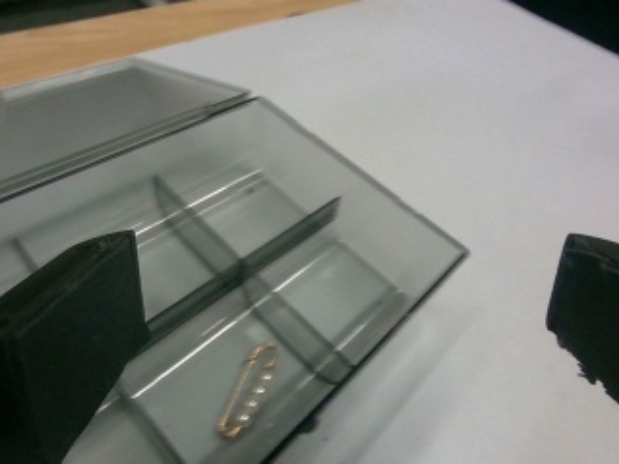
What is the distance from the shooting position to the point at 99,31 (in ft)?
1.055

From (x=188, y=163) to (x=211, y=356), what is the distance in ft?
0.314

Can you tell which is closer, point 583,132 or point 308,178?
point 308,178

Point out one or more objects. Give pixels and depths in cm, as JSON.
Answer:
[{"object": "small gold pin", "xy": [248, 389], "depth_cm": 15.7}, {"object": "long divider", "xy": [254, 256], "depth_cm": 18.1}]

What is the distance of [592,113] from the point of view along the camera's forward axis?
36.5 cm

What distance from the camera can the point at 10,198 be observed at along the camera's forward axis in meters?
0.148

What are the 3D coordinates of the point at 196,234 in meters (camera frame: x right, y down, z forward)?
(-0.049, 0.001, 0.182)

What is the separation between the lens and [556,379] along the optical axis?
0.187 m

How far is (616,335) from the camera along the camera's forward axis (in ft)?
0.230

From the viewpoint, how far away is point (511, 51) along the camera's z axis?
0.418m

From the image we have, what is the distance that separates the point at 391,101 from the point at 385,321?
18.6cm

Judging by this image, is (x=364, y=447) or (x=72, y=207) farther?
(x=72, y=207)

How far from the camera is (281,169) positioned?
0.216 m

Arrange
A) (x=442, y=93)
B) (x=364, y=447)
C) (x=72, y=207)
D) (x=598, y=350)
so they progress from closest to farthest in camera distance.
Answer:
1. (x=598, y=350)
2. (x=364, y=447)
3. (x=72, y=207)
4. (x=442, y=93)

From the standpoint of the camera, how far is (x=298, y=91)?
0.961 ft

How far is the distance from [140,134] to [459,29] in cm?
37.1

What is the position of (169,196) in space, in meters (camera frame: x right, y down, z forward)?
(-0.062, -0.016, 0.184)

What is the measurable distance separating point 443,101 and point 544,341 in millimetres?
199
